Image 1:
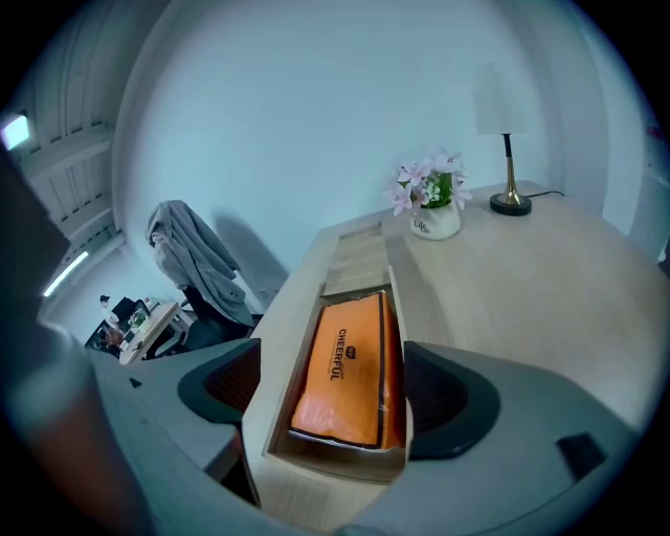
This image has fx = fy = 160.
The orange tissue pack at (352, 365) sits 127 millimetres from the camera.
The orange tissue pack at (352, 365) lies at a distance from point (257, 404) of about 198 millimetres.
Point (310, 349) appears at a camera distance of 167 millimetres.
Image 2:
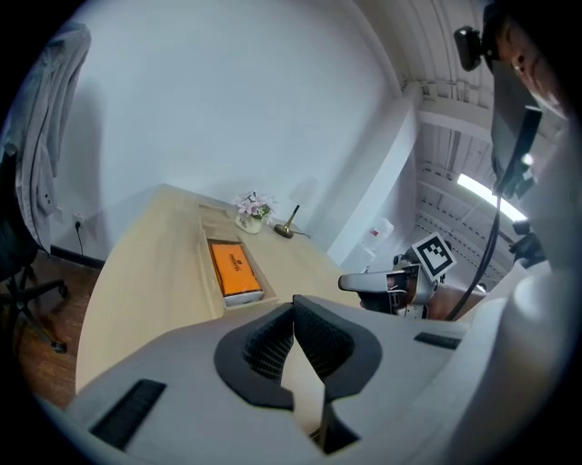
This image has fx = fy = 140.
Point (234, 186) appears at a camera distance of 781 millimetres.
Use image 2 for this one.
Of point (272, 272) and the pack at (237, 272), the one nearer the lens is the pack at (237, 272).
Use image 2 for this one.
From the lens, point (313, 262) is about 693 millimetres away.
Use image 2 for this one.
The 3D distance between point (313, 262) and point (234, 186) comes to 644 millimetres.
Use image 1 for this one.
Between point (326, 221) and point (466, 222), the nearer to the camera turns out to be point (466, 222).
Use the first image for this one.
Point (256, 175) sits 678 millimetres from the camera.
